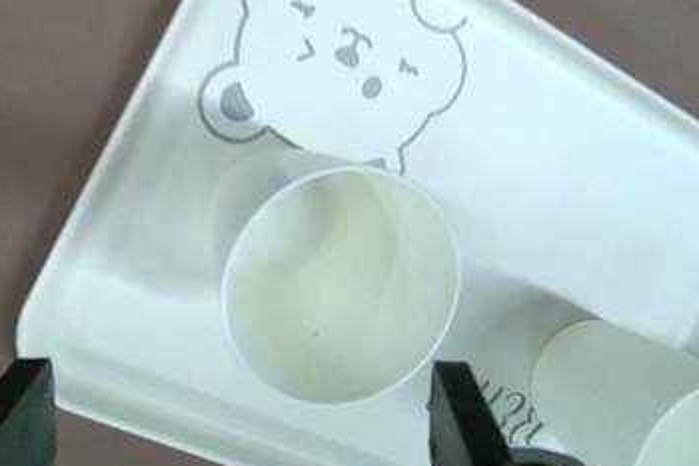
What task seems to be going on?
The gripper seems to be about to pick up a cup from the tray.
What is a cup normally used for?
Holding drinks
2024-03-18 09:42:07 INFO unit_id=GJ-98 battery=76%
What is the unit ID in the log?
GJ-98
Estimate how far the white cup seen at [340, 285] sits to the left or right of the gripper tips. No need to be exact.
Right: 0.03 m.
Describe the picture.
Two white cups sit on a white tray with a cartoon bear printed on it, on a brown surface, with dark gripper fingers at the bottom edge.
